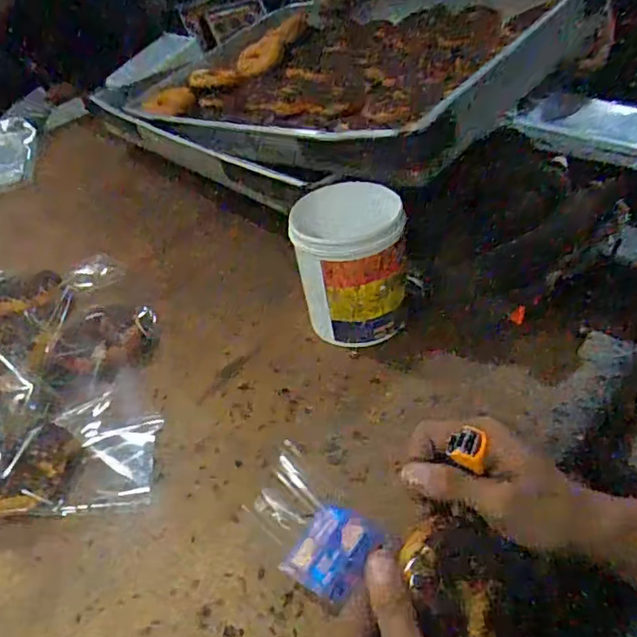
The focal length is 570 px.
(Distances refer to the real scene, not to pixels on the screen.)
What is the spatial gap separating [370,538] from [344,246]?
238mm

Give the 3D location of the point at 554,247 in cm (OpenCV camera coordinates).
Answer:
(23.8, -7.2, 57.0)

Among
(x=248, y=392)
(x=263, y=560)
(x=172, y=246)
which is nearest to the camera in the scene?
(x=263, y=560)

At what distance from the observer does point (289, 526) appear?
0.422 m

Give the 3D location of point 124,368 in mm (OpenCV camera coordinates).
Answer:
(-195, 50, 568)

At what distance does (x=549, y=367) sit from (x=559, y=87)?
546 millimetres

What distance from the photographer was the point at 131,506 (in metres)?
0.453

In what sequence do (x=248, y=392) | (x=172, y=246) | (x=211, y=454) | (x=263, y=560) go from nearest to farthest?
(x=263, y=560), (x=211, y=454), (x=248, y=392), (x=172, y=246)

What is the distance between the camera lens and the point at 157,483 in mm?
466

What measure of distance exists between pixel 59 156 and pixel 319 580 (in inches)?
34.39

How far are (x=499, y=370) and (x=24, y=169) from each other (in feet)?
2.766

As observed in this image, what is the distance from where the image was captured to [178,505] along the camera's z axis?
0.451 meters

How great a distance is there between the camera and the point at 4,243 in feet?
3.413

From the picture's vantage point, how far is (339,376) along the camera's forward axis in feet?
1.765

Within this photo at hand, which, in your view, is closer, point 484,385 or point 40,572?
point 40,572

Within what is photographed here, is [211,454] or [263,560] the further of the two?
[211,454]

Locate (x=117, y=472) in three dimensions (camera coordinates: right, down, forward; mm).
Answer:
(-167, 128, 471)

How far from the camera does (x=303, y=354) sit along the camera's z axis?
0.570 metres

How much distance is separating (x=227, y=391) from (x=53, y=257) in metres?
0.668

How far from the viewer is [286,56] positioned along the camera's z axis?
949mm

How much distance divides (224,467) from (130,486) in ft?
0.250

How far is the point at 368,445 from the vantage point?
47.8 centimetres

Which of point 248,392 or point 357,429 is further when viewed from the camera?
point 248,392
